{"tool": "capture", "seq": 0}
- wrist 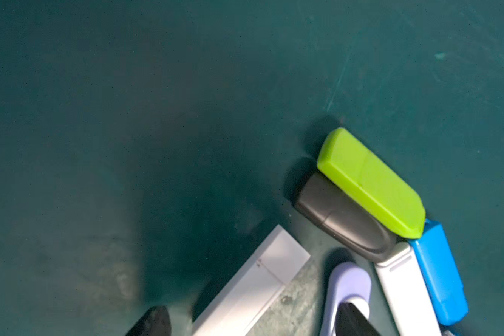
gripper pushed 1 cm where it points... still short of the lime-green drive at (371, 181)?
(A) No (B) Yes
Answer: B
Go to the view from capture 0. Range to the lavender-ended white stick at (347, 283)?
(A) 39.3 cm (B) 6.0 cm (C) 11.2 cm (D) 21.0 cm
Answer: C
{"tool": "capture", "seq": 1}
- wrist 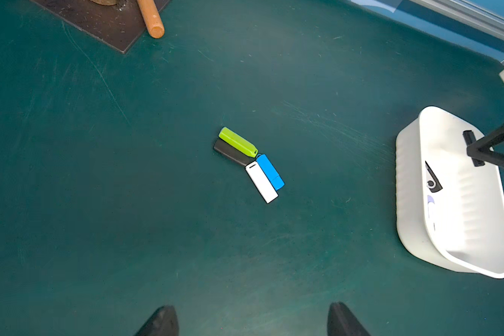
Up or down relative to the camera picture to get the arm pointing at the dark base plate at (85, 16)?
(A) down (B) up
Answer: B
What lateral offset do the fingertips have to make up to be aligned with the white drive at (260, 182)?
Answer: right by 0.7 cm
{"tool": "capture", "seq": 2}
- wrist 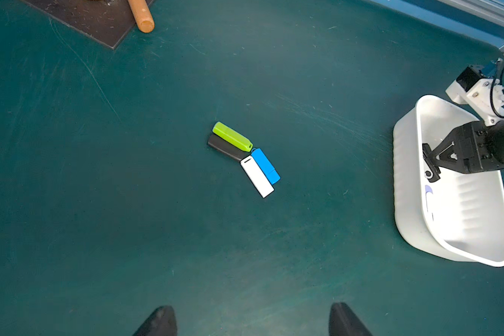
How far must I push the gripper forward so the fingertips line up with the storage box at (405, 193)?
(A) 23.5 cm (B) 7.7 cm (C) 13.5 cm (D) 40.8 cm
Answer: A
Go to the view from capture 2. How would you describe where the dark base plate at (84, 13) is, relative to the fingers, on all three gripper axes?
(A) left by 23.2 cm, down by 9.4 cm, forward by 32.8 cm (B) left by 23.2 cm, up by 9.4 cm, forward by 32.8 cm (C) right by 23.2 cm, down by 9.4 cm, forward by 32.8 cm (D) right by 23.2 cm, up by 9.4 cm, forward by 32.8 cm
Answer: B
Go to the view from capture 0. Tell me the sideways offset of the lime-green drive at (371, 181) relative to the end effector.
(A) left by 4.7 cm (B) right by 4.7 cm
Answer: B
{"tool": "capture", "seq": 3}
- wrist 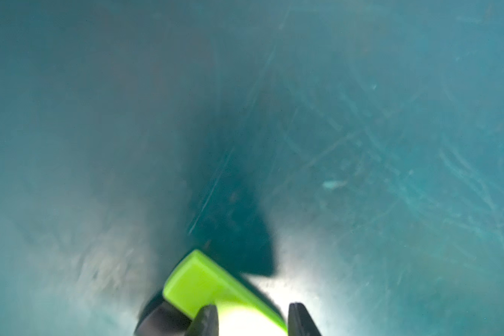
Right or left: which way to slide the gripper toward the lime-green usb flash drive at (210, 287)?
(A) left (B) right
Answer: A
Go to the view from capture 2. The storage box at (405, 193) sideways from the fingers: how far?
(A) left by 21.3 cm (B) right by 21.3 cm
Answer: B
